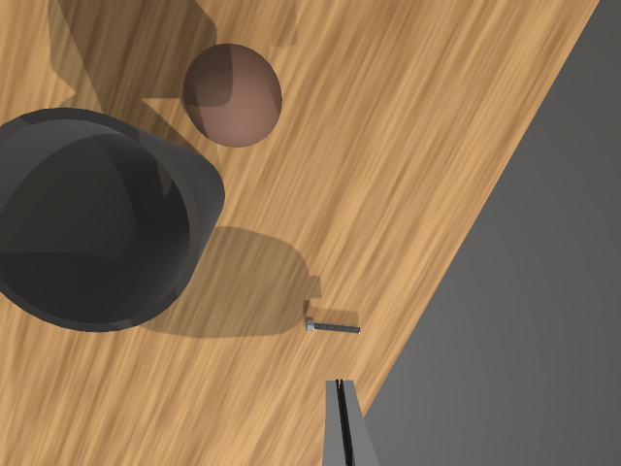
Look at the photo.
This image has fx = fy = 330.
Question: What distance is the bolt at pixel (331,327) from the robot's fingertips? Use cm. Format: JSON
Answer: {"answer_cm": 6.1}

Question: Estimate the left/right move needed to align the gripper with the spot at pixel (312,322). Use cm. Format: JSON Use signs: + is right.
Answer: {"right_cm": -1.0}

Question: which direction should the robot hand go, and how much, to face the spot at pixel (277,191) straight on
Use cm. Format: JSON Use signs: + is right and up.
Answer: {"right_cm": -2.9, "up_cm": 7.1}

